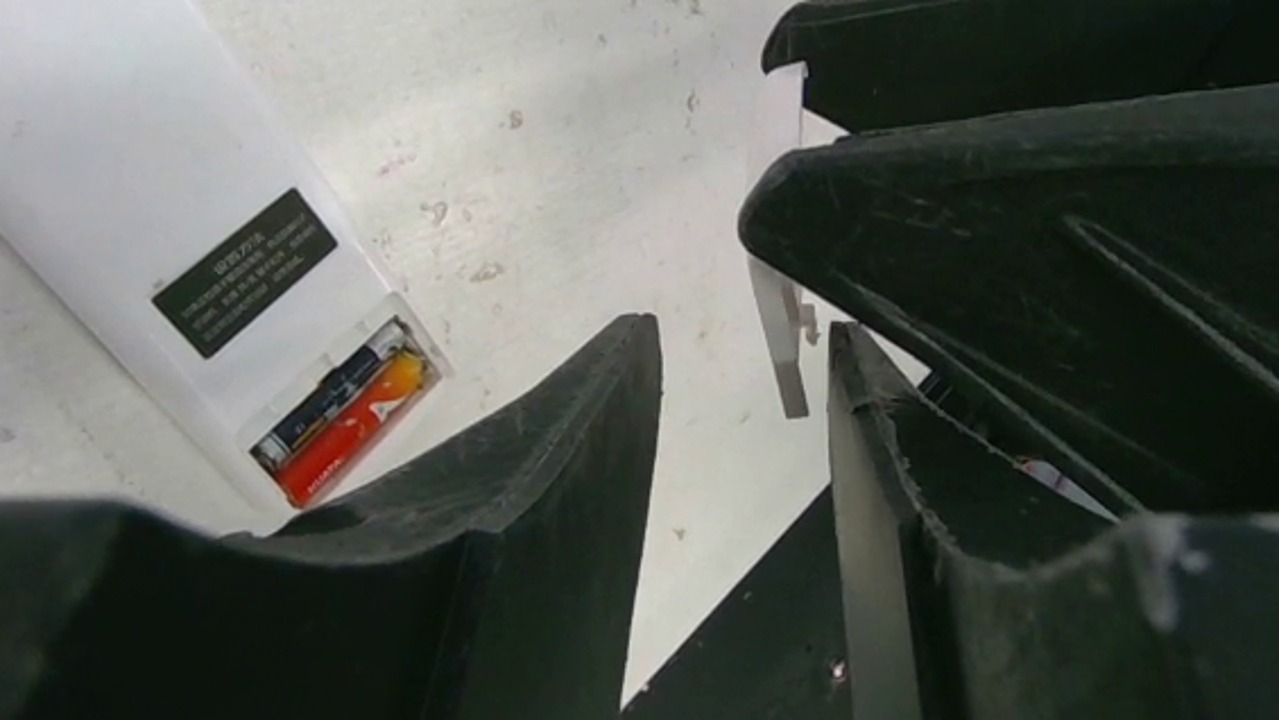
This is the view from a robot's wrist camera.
width of the dark label located at <218, 297>?
=> 1.6cm
How far is the reddish battery located at <318, 463> away from the dark label located at <218, 297>?
=> 4.7cm
What is the distance between the camera and the dark label located at <218, 297>?
=> 20.1cm
Estimate the physical length of the dark label located at <218, 297> from the picture.
=> 3.5cm
